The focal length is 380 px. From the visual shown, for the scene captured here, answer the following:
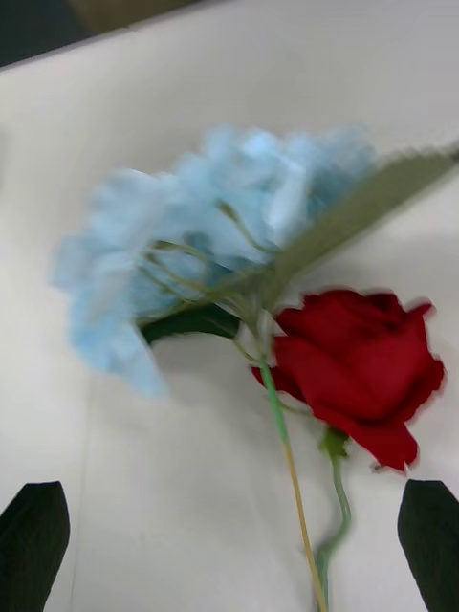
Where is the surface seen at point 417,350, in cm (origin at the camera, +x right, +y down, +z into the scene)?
(8.3, 1.9, 16.1)

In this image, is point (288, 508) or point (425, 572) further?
point (288, 508)

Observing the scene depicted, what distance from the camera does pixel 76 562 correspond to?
25.6cm

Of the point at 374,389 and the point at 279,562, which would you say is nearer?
the point at 374,389

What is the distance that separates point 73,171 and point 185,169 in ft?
0.736

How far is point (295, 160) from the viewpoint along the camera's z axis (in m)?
0.149

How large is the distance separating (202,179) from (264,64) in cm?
19.4

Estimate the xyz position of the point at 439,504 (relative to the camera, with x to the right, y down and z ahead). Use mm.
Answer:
(49, 45, 85)

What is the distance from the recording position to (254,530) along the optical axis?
222 mm

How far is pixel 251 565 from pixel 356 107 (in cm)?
29.7

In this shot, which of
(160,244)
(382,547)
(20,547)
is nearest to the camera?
(20,547)

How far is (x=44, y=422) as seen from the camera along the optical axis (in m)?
0.286

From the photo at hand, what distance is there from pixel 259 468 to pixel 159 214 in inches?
6.55

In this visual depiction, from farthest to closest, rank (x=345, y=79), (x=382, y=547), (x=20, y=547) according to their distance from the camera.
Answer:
1. (x=345, y=79)
2. (x=382, y=547)
3. (x=20, y=547)

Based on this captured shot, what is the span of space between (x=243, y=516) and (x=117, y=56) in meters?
0.381

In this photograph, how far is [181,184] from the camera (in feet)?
0.457

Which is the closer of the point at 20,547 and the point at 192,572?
the point at 20,547

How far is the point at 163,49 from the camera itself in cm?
31.5

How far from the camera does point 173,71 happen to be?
1.007 feet

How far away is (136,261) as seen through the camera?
0.139 meters

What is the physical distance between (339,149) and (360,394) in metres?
0.102

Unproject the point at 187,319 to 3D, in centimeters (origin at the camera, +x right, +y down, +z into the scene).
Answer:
(-1.9, 0.7, 19.9)

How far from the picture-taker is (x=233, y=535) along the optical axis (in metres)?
0.225
